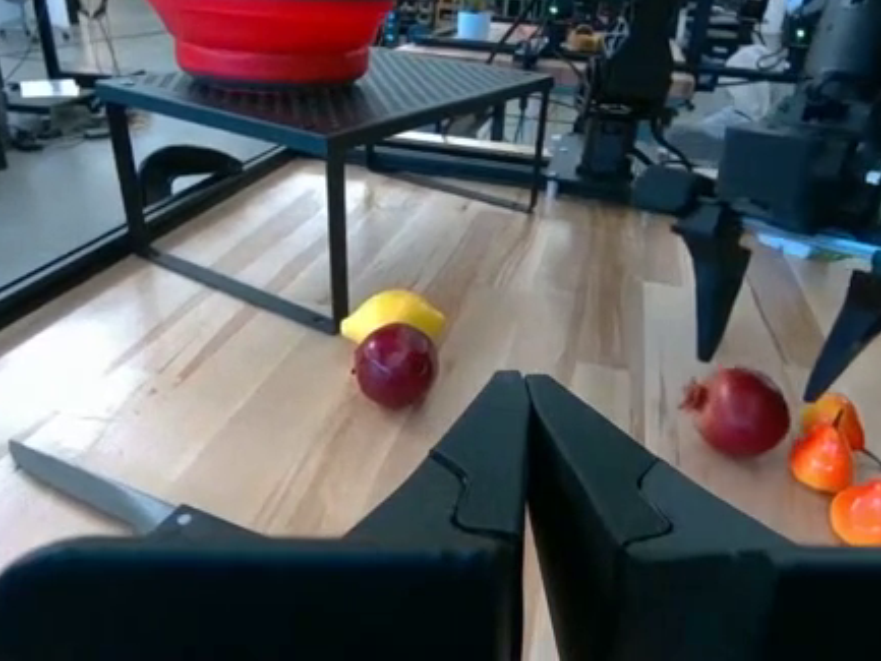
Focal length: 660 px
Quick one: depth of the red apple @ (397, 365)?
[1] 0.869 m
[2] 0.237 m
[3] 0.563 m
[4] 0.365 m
4

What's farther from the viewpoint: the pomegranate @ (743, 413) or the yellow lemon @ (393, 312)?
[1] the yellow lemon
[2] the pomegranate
1

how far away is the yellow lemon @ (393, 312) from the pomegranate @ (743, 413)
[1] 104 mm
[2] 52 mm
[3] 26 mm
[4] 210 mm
4

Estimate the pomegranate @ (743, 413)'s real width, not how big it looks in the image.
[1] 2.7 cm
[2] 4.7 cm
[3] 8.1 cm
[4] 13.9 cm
2

